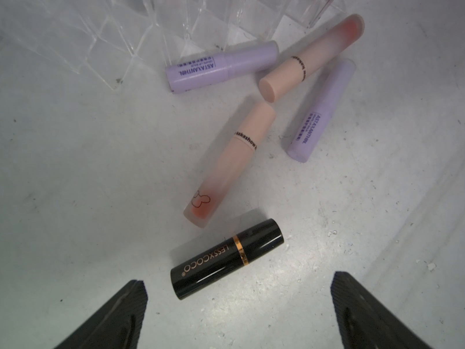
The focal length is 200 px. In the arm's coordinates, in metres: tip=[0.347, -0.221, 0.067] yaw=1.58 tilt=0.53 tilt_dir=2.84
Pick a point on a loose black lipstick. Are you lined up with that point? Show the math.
Loose black lipstick: at (226, 258)
Going straight down, the gripper lands at: (218, 261)
Error right in the picture ≈ 0.005 m
Error up in the picture ≈ 0.001 m
Picture right, in the arm's axes = (cos(yaw), sin(yaw)) = (cos(1.58), sin(1.58)) = (-0.009, 1.000)
Picture up, in the arm's axes = (-sin(yaw), cos(yaw)) = (-1.000, -0.009)
Move = error right * picture right + error up * picture up = 0.005 * (-0.009, 1.000) + 0.001 * (-1.000, -0.009) = (-0.001, 0.005) m
Target = tip + move = (0.347, -0.221) + (-0.001, 0.005) = (0.346, -0.216) m
Length of the move = sqrt((-0.001)^2 + 0.005^2) = 0.005 m
Lined up (within 0.02 m)? 0.005 < 0.02, so yes
